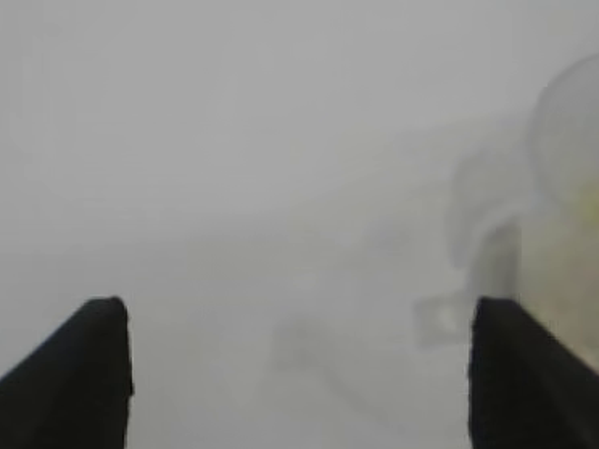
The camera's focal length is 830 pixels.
> What's the distance from my viewpoint to the surface at (271, 201)?
28.3cm.
> How far into the scene is the surface at (300, 330), counting from the camera?
25.2cm from the camera.
> I'm checking: the surface at (308, 341) further than 40cm from the camera? Yes or no?
no
> Find the distance between the surface at (158, 298) and the camera.
Close to 26.3cm.
> What's the camera depth reading for the surface at (0, 280)?
About 27.3cm.
> the depth at the surface at (379, 295)?
I'd estimate 25.7cm.
> Estimate depth: the surface at (519, 197).
The surface at (519, 197) sits about 27.5cm away.
